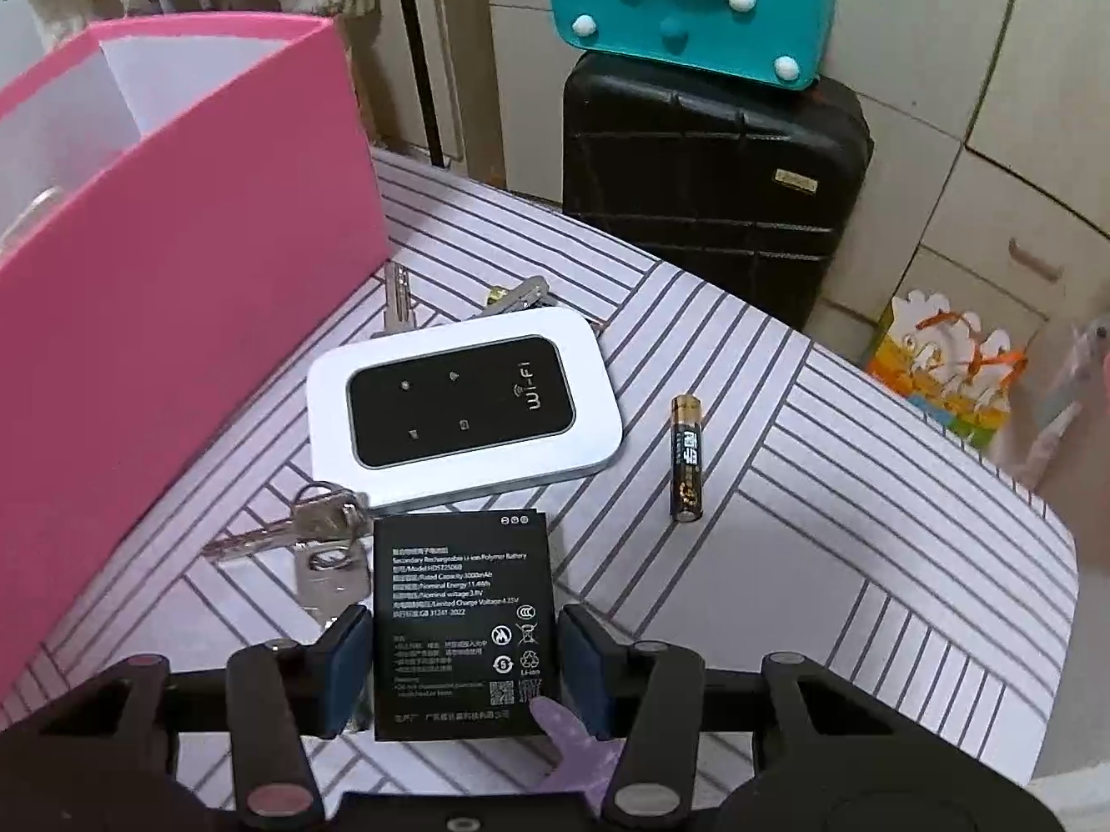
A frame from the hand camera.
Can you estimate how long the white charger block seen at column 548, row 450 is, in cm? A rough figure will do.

roughly 10 cm

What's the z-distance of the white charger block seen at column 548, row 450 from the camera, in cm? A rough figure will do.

roughly 19 cm

